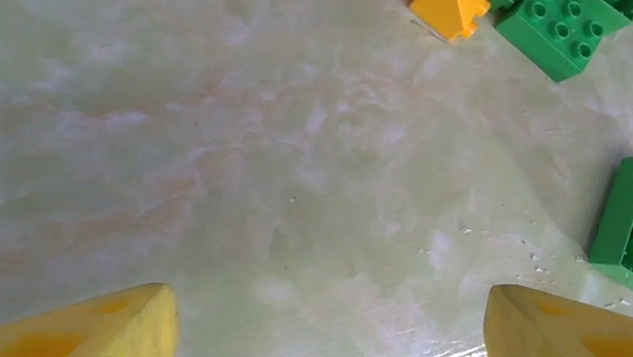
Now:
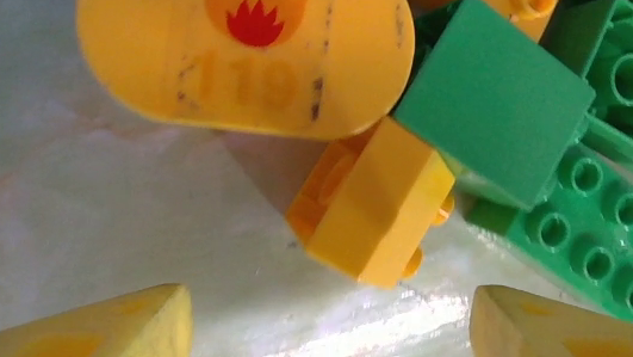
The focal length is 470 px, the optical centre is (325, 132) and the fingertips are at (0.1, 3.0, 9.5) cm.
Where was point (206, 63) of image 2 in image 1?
out of view
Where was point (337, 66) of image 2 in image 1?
out of view
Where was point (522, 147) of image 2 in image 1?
out of view
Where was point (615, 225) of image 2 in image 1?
[569, 17]
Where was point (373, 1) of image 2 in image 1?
out of view
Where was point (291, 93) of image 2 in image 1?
out of view
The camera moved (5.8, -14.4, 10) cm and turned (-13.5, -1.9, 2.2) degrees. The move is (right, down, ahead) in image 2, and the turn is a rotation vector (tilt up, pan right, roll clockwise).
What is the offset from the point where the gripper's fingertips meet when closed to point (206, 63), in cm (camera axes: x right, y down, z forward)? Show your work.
In image 1: out of view, so can't triangulate
Depth by eye ≈ 8.6 cm
Right of the camera = (x - centre x) * depth / focal length = (206 - 325) * 8.6 / 470 = -2.2 cm
Down from the camera = (y - centre y) * depth / focal length = (63 - 132) * 8.6 / 470 = -1.3 cm
From the fingertips = (right, down, depth) - fingertips = (-2.2, -1.3, 8.6) - (0.1, 3.0, 9.5) = (-2.3, -4.3, -0.9) cm
Would the fingertips close on that exact spot? no
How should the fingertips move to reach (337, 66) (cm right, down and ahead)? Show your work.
In image 1: out of view, so can't triangulate
Depth by eye ≈ 9.1 cm
Right of the camera = (x - centre x) * depth / focal length = (337 - 325) * 9.1 / 470 = 0.2 cm
Down from the camera = (y - centre y) * depth / focal length = (66 - 132) * 9.1 / 470 = -1.3 cm
From the fingertips = (right, down, depth) - fingertips = (0.2, -1.3, 9.1) - (0.1, 3.0, 9.5) = (0.1, -4.3, -0.4) cm
Would the fingertips close on that exact spot? no
